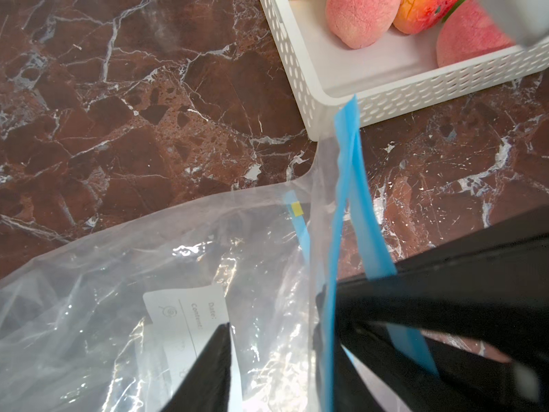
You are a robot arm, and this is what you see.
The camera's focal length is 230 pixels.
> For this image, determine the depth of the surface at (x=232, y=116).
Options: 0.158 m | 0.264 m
0.264 m
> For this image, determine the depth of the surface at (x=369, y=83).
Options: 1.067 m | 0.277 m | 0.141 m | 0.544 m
0.277 m
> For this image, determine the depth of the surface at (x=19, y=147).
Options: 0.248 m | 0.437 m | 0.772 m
0.248 m
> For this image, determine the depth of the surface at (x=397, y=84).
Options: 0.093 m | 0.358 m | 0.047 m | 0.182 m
0.182 m
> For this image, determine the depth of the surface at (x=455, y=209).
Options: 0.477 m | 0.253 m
0.253 m
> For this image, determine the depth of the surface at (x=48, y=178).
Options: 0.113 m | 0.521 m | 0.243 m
0.243 m
